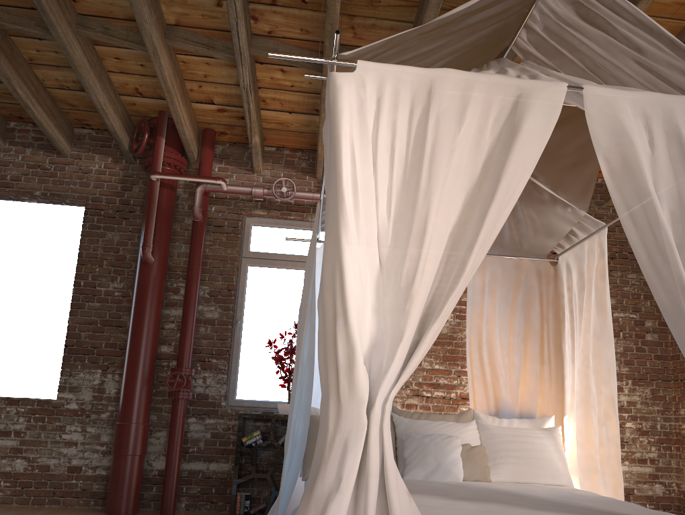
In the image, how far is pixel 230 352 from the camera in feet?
17.7

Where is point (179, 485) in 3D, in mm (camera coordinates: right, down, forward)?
(-1389, 1954, 5015)

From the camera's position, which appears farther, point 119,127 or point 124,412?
point 119,127

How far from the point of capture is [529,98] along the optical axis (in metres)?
2.17

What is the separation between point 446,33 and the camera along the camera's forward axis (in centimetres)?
245

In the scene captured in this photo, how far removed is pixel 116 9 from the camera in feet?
13.8

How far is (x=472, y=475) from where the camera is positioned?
3530 mm

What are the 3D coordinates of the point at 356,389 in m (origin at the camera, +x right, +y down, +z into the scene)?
(0.05, 0.42, 1.85)

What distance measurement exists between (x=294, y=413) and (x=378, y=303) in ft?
5.06

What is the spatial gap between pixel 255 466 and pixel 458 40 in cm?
371

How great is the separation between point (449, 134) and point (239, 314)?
12.4ft

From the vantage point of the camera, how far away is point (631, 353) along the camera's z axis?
18.3 feet

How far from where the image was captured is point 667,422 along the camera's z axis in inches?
214

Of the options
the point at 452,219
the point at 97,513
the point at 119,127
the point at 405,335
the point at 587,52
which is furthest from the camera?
the point at 119,127

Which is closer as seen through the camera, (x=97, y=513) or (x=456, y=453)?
(x=456, y=453)

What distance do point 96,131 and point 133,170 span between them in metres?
0.51

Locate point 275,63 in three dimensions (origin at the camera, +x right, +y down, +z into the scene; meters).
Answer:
(-0.51, -1.45, 4.64)

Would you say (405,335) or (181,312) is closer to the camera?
(405,335)

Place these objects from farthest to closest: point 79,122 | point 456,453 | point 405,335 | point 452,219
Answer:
1. point 79,122
2. point 456,453
3. point 452,219
4. point 405,335

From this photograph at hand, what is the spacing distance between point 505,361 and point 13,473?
162 inches

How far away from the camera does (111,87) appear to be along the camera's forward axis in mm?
4997

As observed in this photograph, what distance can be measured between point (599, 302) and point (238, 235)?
3288mm

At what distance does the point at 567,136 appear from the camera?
3.50 metres
